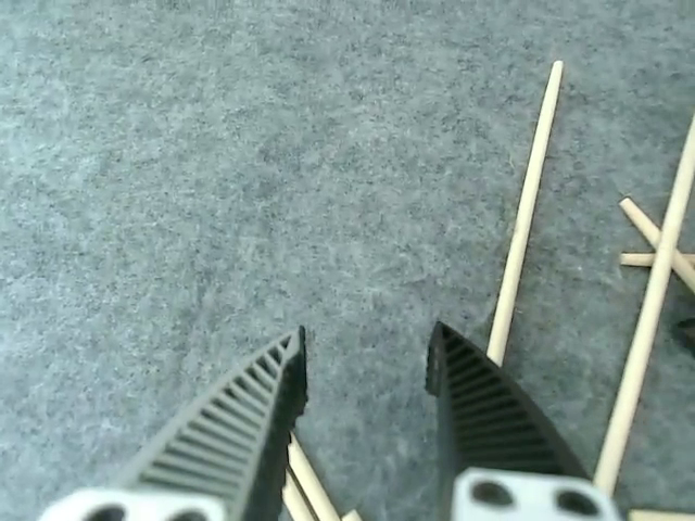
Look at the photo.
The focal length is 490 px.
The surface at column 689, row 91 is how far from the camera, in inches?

9.1in

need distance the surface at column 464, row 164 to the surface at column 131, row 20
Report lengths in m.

0.181m

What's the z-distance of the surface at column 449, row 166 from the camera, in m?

0.214m

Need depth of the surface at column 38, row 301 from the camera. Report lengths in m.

0.189m

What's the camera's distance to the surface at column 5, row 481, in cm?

16.5cm

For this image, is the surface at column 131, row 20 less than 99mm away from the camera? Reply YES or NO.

NO

